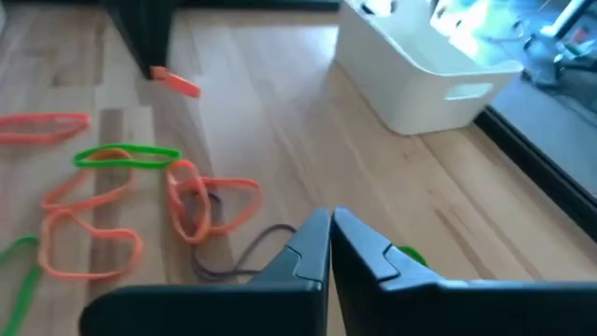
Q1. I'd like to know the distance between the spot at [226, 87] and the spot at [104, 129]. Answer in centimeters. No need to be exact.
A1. Approx. 13 centimeters

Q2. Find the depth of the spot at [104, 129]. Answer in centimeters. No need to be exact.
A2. Approx. 27 centimeters

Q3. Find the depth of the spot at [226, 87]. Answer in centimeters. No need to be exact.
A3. Approx. 34 centimeters

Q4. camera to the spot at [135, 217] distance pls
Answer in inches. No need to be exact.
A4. Approx. 9 inches

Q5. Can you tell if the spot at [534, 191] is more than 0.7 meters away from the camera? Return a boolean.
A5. False

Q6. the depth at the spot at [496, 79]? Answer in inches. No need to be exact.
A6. Approx. 12 inches

